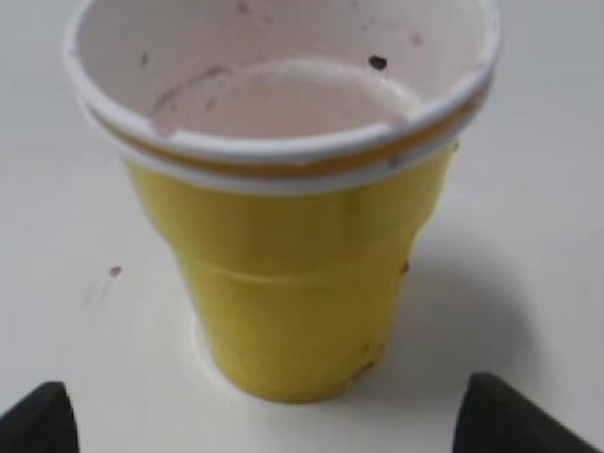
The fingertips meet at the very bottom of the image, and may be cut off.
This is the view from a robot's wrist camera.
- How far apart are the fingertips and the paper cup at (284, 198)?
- 4.6 cm
